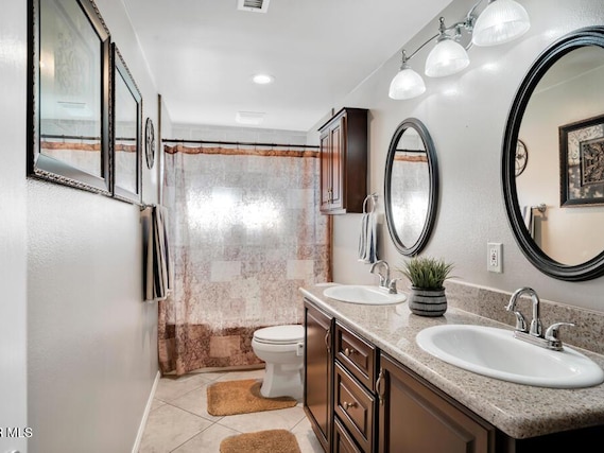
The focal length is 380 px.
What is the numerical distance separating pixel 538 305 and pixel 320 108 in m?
2.84

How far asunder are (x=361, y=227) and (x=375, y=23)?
130cm

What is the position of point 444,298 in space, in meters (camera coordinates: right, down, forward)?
(0.62, 0.32, 1.68)

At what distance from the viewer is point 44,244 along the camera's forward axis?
99 cm

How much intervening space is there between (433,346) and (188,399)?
2286 millimetres

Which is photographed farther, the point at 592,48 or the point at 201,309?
the point at 201,309

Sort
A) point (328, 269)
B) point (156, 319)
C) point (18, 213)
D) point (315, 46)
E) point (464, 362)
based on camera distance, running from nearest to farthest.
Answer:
point (18, 213), point (464, 362), point (315, 46), point (156, 319), point (328, 269)

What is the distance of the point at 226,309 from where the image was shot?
3486 millimetres

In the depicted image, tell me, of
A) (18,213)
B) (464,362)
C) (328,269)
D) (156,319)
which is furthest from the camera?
(328,269)

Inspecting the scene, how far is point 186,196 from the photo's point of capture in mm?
3404

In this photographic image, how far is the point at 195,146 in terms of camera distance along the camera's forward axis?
3.62 m

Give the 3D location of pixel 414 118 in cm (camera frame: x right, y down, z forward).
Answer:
(65, -63, 220)

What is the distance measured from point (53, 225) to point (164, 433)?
6.17 ft

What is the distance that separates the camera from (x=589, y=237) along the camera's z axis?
4.03 feet

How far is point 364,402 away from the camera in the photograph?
1.55 m

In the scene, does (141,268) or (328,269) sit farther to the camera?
(328,269)

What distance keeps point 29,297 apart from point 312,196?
2.96 metres

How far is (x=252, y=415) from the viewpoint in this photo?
2.64 m

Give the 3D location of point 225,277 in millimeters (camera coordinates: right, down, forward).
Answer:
(-705, 469, 3474)

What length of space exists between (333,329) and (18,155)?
1.57 m

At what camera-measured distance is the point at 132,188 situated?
206 centimetres

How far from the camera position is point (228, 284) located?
3480 mm

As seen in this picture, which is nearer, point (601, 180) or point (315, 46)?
point (601, 180)
